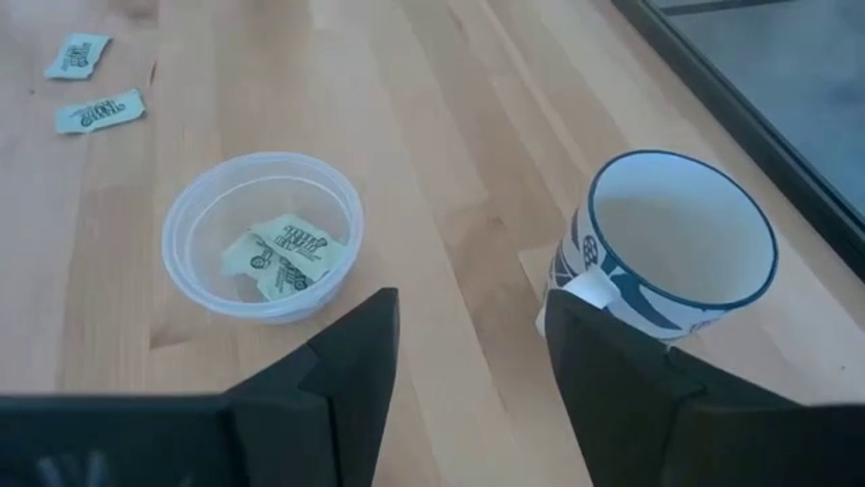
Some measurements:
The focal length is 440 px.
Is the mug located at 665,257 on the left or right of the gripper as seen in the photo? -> right
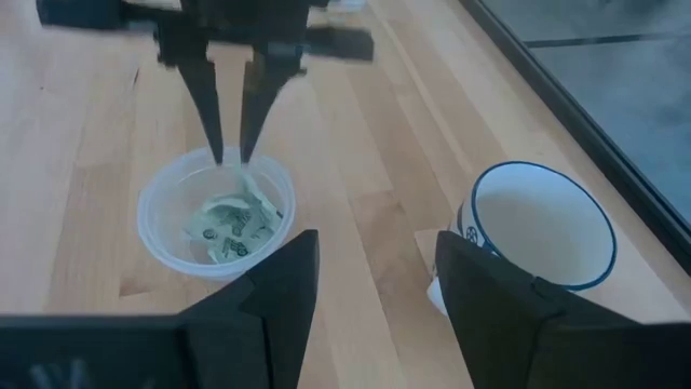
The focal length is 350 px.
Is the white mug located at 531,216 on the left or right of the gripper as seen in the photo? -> right
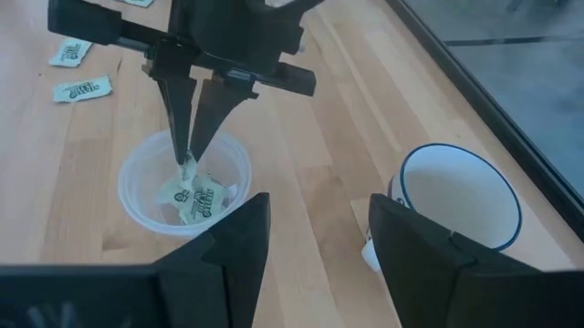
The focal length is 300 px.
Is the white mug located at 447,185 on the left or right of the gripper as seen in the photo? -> right
